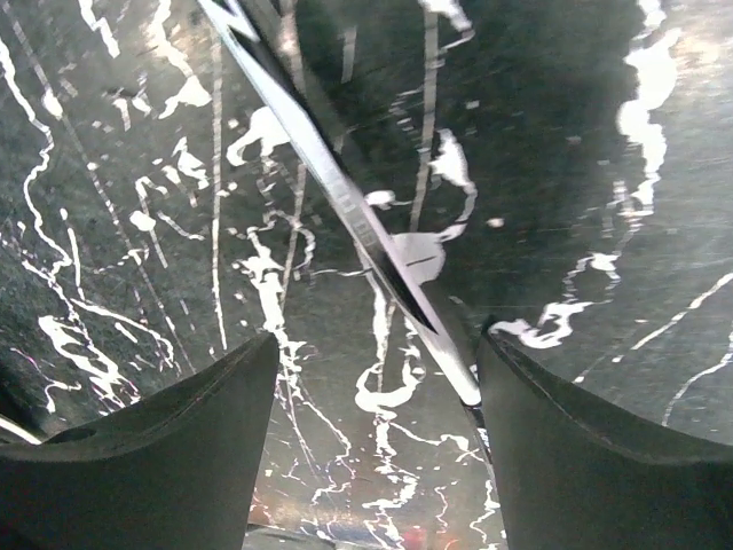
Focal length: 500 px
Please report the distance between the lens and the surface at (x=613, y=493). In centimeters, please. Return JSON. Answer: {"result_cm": 6.2}
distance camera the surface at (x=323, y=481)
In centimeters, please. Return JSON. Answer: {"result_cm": 25.2}
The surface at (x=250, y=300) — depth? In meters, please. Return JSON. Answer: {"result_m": 0.159}
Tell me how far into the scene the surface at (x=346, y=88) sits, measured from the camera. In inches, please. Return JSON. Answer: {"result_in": 4.0}
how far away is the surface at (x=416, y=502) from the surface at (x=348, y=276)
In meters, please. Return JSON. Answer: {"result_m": 0.155}
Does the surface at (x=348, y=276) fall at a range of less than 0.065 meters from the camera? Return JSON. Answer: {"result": false}
